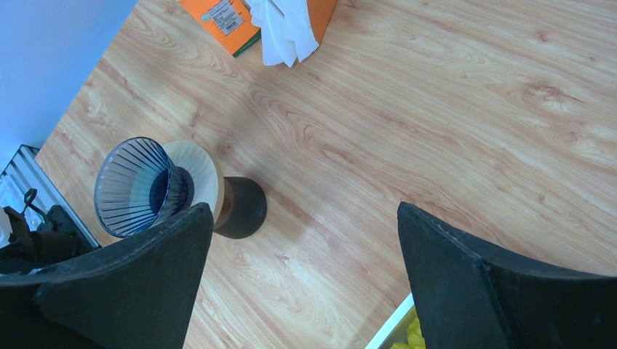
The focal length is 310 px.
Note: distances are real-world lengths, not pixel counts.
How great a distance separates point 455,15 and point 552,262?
323 mm

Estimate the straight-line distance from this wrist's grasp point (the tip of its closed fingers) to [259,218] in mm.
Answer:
301

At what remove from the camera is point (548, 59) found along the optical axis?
363 millimetres

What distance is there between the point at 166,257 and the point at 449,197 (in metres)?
0.345

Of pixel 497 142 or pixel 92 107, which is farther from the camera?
pixel 92 107

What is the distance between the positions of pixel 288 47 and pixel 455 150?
0.888 feet

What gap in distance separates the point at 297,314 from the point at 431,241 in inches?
13.44

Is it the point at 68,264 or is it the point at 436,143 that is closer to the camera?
the point at 68,264

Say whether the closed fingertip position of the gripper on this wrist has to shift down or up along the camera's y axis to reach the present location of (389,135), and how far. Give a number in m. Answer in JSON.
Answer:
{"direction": "up", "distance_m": 0.067}

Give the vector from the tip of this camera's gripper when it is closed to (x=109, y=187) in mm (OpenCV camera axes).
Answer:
(-190, -3, 162)

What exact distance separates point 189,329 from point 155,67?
0.473m

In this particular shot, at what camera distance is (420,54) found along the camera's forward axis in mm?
420

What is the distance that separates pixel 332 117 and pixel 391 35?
0.143m

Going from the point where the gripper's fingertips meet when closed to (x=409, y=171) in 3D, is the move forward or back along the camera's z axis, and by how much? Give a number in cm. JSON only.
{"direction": "forward", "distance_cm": 24.3}

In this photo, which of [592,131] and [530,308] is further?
[592,131]

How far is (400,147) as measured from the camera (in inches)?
15.86

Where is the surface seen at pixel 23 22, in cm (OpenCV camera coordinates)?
(-52.8, -28.1, 58.2)

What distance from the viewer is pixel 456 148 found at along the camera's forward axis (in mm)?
379

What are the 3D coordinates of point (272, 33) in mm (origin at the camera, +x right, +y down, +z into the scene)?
(-46, -196, 436)

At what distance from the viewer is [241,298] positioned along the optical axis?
0.436m

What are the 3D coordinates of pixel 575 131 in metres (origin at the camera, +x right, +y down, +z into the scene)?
(0.297, -0.045, 0.339)

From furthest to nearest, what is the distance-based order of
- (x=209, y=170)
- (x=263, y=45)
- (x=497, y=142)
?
(x=263, y=45) > (x=497, y=142) > (x=209, y=170)

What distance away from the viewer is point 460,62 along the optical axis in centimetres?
39.9

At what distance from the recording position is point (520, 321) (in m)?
0.064

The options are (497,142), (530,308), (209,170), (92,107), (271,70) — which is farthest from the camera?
(92,107)

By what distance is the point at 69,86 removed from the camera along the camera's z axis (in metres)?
0.691

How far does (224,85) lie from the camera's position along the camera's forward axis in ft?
1.732
